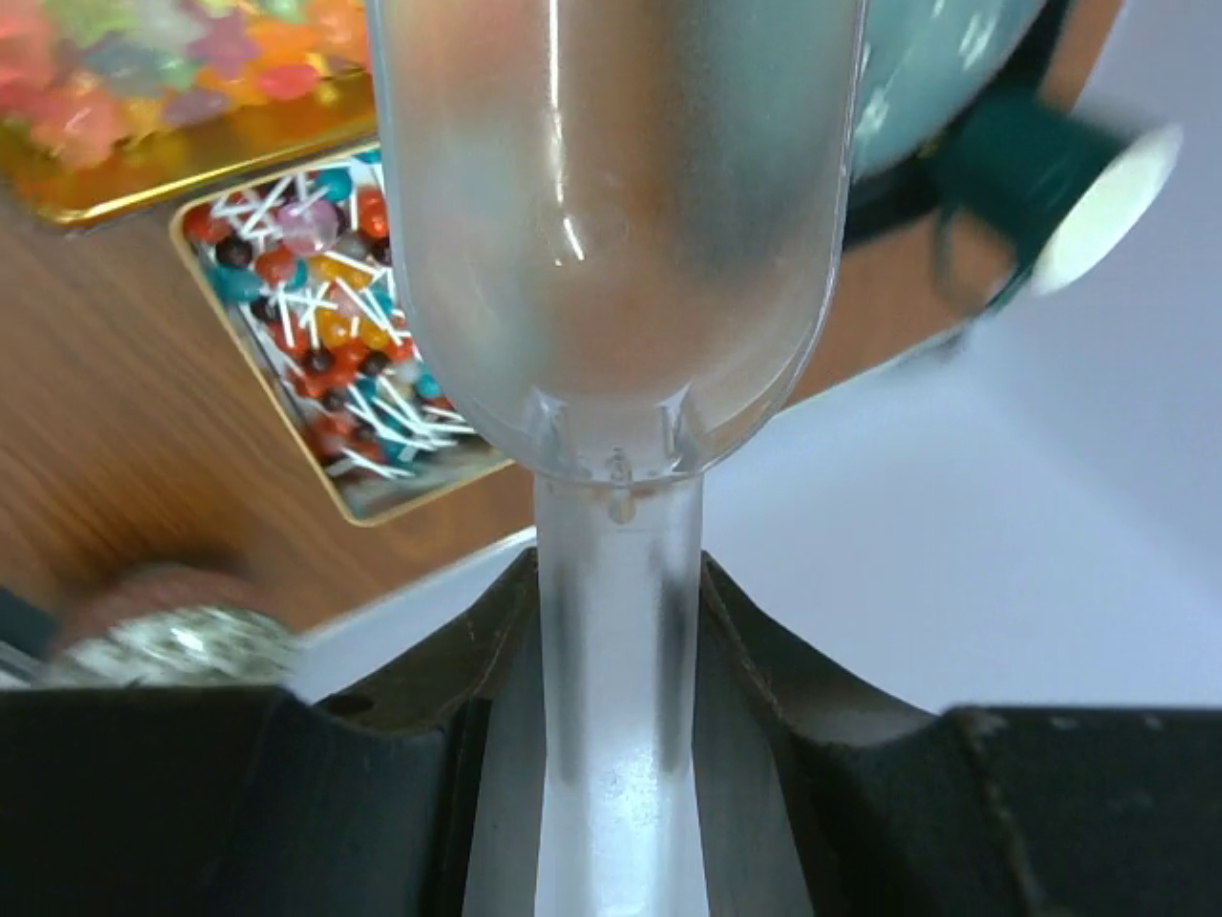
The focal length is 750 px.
Width of the cup near [1058, 182] please.

103 mm

How far is the cup near [1058, 182] from where the picture was taken?

378 mm

